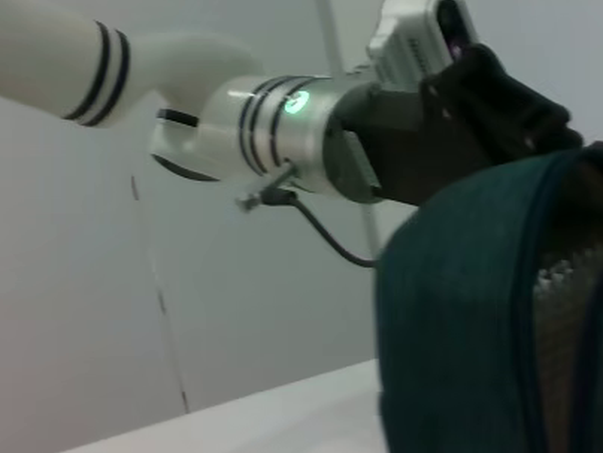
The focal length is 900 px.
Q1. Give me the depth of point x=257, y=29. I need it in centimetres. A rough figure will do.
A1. About 134 cm.

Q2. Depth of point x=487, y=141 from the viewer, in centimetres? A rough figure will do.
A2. About 36 cm.

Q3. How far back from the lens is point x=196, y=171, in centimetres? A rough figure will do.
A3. About 54 cm.

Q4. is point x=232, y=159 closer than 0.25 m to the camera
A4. No.

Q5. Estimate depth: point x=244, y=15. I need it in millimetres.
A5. About 1342 mm.

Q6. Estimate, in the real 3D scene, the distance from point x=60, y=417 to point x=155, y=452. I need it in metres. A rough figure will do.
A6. About 0.79 m.

